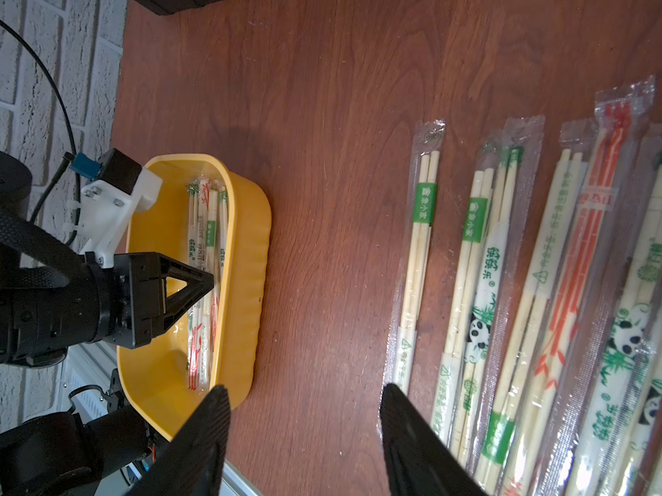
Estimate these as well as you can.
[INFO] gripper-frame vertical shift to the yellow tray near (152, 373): 18 centimetres down
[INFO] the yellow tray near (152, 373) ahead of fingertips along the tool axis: 16 centimetres
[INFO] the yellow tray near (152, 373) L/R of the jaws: left
